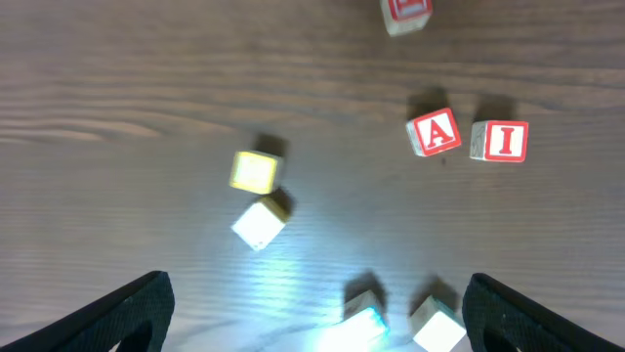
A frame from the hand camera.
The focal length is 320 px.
Would pulling the plain pale block @ (x=439, y=331) to the right bring it closer to the centre of the photo?
a. yes
b. no
b.
In the camera's image, would moving the yellow-edged cube @ (x=257, y=165) straight to the left head it toward the plain pale block @ (x=439, y=331)?
a. no
b. yes
a.
With y measured upward from the image's bottom edge, which of the yellow-edged cube @ (x=257, y=165) or the plain pale block @ (x=439, y=331) comes first when sorting by y descending?
a. the yellow-edged cube
b. the plain pale block
a.
